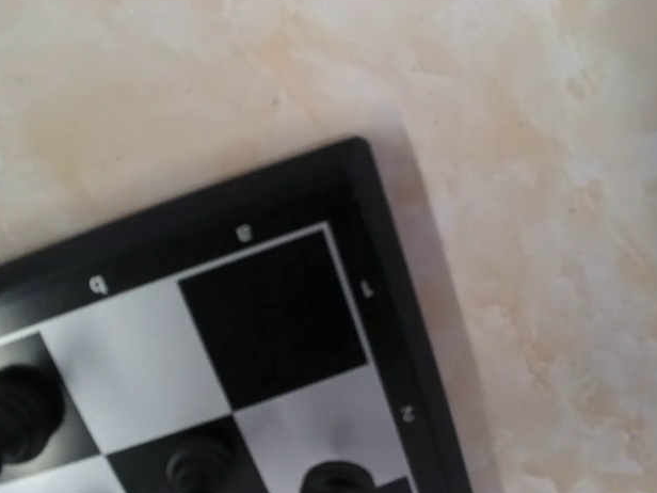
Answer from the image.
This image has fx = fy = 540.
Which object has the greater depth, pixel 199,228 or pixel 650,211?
pixel 650,211
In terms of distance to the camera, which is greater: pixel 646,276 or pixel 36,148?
pixel 646,276
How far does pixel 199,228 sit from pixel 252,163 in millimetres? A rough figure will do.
23mm
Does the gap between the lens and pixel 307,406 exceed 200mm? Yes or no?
no
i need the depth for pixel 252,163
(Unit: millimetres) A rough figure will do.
122mm
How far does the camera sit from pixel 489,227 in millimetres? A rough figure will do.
132mm
